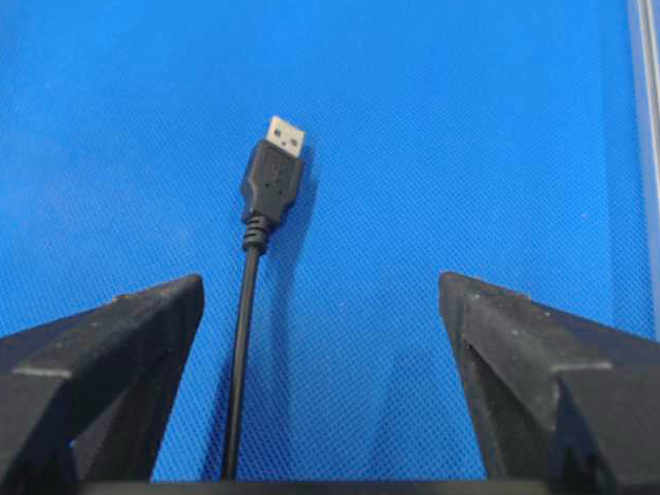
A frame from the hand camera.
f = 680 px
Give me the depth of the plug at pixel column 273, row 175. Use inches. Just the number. 7.3
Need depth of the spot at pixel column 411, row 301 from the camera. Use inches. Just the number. 7.1
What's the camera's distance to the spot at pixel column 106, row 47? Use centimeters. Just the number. 23.5
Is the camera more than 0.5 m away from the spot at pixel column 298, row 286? no
